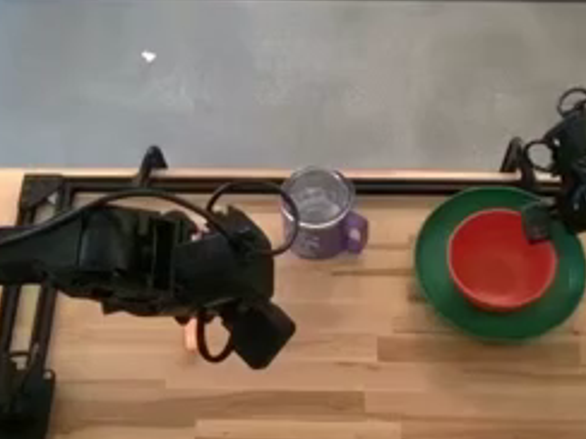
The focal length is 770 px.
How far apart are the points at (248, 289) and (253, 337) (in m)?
0.117
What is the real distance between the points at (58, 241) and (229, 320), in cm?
20.9
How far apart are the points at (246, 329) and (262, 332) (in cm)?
1.9
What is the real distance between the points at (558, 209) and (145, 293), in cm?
65.6
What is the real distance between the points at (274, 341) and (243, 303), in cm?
5.6
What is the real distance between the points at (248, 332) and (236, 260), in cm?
13.8
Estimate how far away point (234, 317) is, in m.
0.771
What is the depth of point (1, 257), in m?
0.623
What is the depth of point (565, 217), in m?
1.053
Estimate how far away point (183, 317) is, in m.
0.734
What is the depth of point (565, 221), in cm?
106.2
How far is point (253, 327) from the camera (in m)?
0.756
